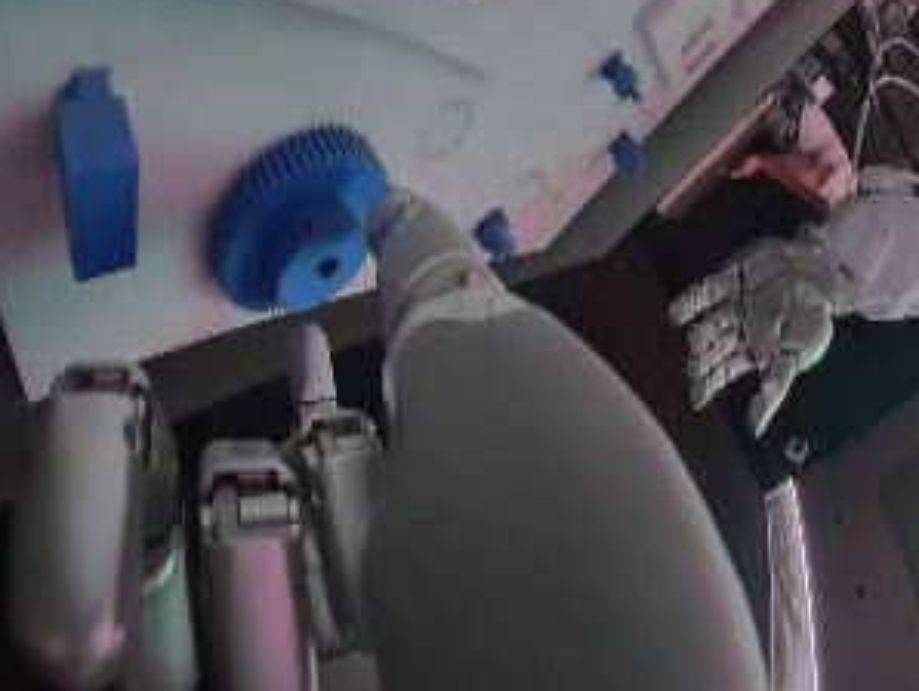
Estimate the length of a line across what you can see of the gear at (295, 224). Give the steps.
Real span: about 5.8 cm
Endpoints: (226, 294), (372, 148)
Apparent span = sqrt((372 - 226)^2 + (294 - 148)^2) = 206 px
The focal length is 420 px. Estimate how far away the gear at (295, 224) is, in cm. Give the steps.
Depth = focal length * real span / apparent span = 420 * 5.8 / 206 = 11.8 cm
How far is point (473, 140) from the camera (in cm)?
16.5
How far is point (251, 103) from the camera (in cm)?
8.9
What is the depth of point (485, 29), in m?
0.113
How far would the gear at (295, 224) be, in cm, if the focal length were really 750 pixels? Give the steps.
Depth = focal length * real span / apparent span = 750 * 5.8 / 206 = 21.1 cm
